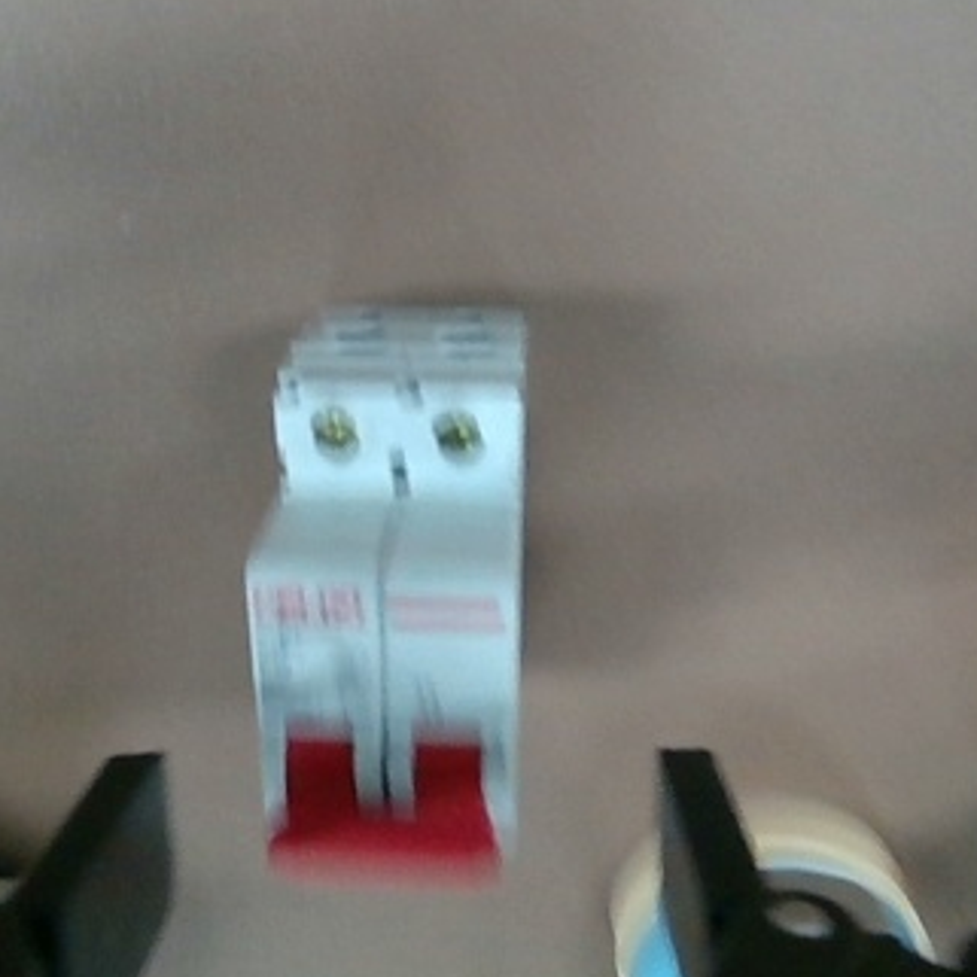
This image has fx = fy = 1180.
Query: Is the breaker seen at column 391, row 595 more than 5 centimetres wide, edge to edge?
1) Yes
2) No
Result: 2) No
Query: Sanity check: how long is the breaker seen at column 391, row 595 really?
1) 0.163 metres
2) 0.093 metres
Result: 2) 0.093 metres
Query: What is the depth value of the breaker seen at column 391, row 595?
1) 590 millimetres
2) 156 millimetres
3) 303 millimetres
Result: 2) 156 millimetres
